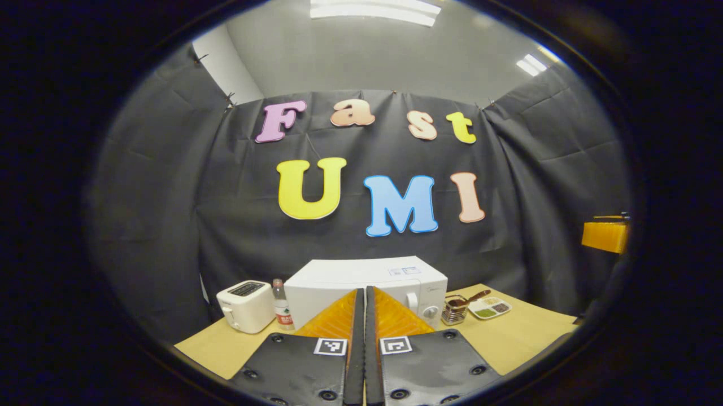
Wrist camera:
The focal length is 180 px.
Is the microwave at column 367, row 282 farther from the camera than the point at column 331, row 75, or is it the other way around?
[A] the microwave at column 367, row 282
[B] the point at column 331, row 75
[B] the point at column 331, row 75
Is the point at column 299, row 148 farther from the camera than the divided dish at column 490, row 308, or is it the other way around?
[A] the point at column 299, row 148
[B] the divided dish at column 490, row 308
[A] the point at column 299, row 148
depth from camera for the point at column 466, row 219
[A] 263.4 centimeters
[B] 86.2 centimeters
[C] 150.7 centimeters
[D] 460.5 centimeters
[B] 86.2 centimeters
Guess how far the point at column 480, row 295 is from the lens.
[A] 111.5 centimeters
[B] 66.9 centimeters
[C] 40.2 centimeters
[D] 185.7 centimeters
[C] 40.2 centimeters
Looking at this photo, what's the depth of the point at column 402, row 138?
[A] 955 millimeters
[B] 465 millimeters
[A] 955 millimeters
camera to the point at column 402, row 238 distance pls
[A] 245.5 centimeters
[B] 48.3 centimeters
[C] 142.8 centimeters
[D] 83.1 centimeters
[D] 83.1 centimeters
